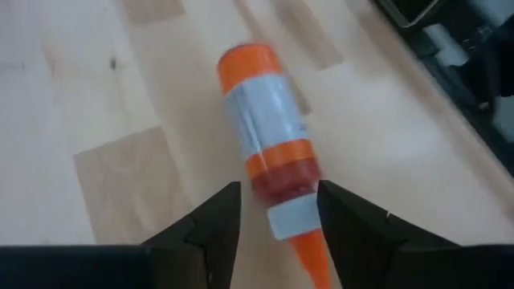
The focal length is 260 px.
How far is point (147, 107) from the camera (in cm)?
15.1
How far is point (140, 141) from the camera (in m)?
0.14
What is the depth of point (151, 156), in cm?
14.1
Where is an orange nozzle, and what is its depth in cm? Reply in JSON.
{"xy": [307, 243], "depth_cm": 10.9}
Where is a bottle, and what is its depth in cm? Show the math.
Position in the image: (279, 156)
Edges: (249, 178), (315, 156)
Size in pixels = √((315 - 249)² + (178 - 156)²) = 70 px
Actual size ≈ 3.1 cm
Distance = focal length × actual size / size in pixels = 260 × 3.1 / 70 = 11.5 cm
